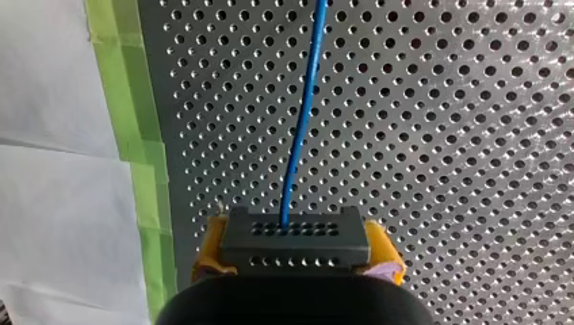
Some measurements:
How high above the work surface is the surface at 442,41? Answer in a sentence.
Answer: Its height is 0.0 cm.
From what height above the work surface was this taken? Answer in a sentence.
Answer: It's 35.1 cm up.
